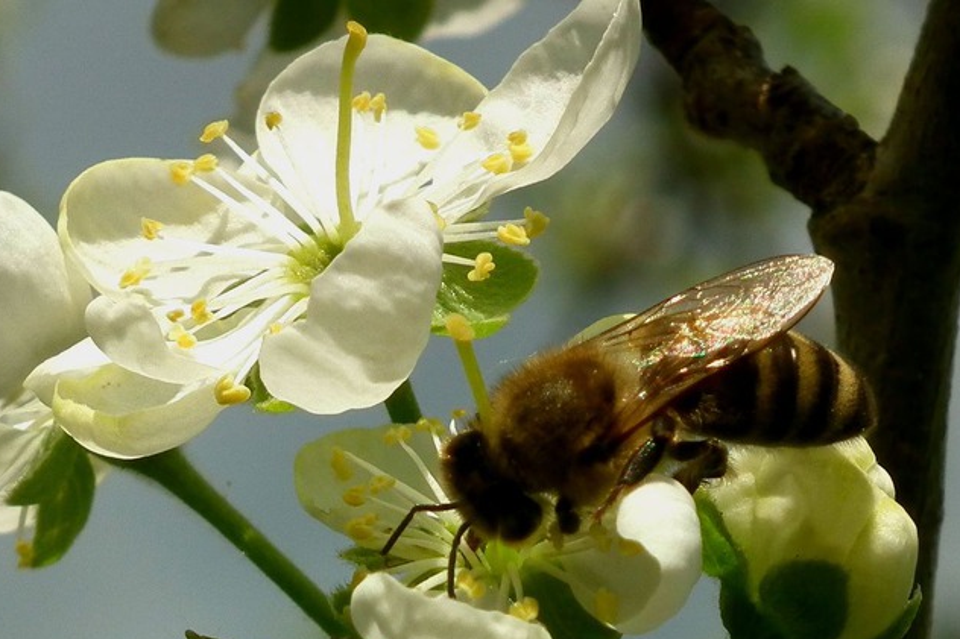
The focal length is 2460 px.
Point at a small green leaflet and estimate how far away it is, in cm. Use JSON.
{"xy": [56, 498], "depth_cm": 7.7}
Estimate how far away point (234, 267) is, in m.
0.076
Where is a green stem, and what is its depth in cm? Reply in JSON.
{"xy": [240, 535], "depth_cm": 7.5}
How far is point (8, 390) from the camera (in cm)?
7.2
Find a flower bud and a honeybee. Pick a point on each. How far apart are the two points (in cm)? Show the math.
Flower bud: pixel (821, 544), depth ≈ 7.0 cm
Honeybee: pixel (652, 401), depth ≈ 6.9 cm
Offset across the image ≈ 0.6 cm
Depth offset = 7.0 − 6.9 = 0.1 cm
Distance = √(offset across the image² + depth offset²) = √(0.6² + 0.1²) = 0.6 cm
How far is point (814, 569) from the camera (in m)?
0.070
